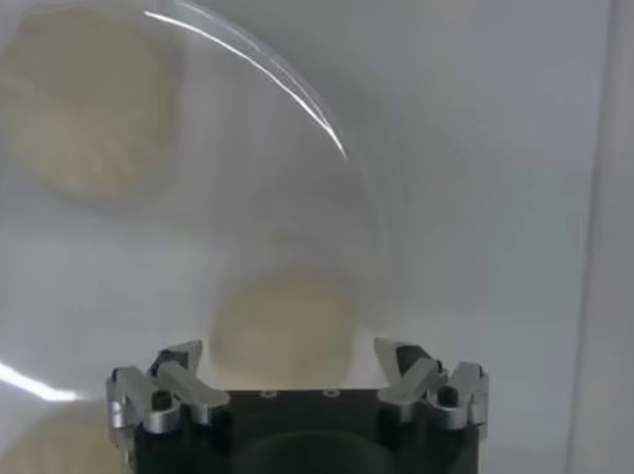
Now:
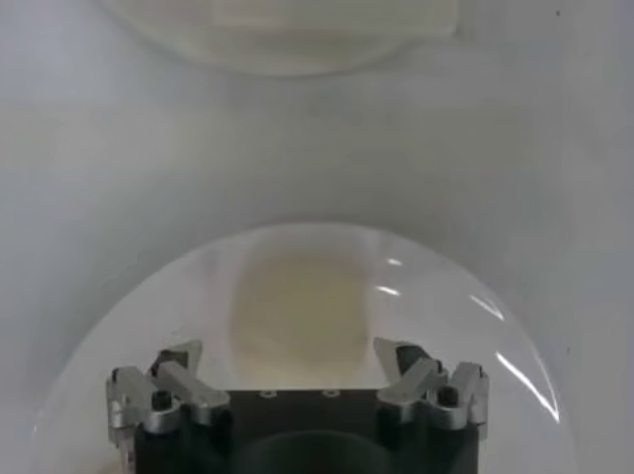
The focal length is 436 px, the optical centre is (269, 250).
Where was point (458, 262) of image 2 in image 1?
[290, 79]
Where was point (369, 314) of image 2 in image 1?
[180, 115]
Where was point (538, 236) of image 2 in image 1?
[381, 67]
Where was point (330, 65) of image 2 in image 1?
out of view
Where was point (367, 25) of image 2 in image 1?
out of view
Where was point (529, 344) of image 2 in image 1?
[359, 180]
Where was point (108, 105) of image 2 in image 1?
out of view
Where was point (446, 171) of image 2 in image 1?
out of view
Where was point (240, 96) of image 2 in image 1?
out of view
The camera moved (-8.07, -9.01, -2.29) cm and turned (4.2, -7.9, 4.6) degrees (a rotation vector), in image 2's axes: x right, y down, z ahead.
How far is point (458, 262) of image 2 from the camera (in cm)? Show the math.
Match in image 1: (290, 79)
Lens distortion: small
Corrected for the turn = (290, 79) rotated by (-4.2, 7.9, -4.6) degrees = (337, 109)
Disparity in y = 109 − 262 = -153 px
Pixels from centre = 109 − 250 = -141 px
Depth = (focal length × move down − pixels from centre × move ahead) ÷ disparity = (436 × (-9.01) − (-141) × (-2.29)) ÷ (-153) = (-3928.36 − 322.89) ÷ (-153) = -4251.25 ÷ (-153) = 27.8 cm
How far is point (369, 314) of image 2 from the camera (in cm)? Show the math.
Match in image 1: (180, 115)
Lens distortion: small
Corrected for the turn = (180, 115) rotated by (-4.2, 7.9, -4.6) degrees = (234, 156)
Disparity in y = 156 − 314 = -158 px
Pixels from centre = 156 − 250 = -94 px
Depth = (focal length × move down − pixels from centre × move ahead) ÷ disparity = (436 × (-9.01) − (-94) × (-2.29)) ÷ (-158) = (-3928.36 − 215.26) ÷ (-158) = -4143.62 ÷ (-158) = 26.2 cm
